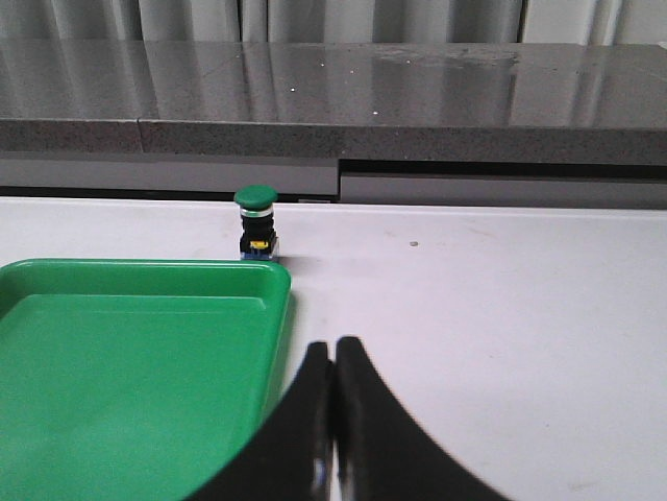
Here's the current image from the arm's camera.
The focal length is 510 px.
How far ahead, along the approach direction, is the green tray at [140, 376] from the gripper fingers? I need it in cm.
20.8 cm
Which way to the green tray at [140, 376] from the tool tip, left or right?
left
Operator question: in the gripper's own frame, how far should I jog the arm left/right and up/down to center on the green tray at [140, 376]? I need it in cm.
13.6 cm to the left; 14.6 cm down
